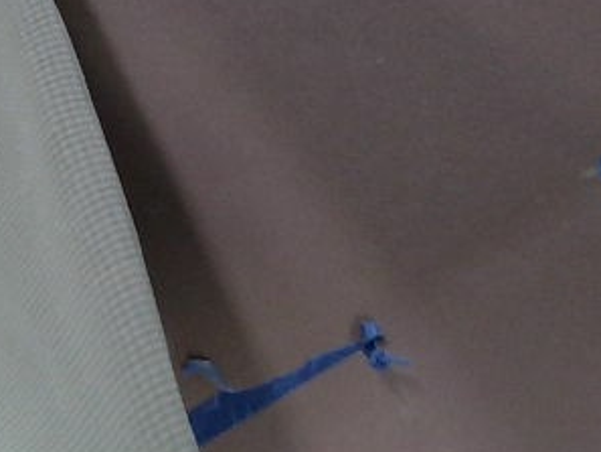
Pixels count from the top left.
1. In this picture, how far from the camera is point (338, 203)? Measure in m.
0.25
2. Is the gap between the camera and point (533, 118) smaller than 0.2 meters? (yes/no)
No
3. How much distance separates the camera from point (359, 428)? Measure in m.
0.25
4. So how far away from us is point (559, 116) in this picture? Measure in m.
0.24
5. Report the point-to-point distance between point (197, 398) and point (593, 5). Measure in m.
0.14
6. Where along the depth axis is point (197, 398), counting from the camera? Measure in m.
0.26
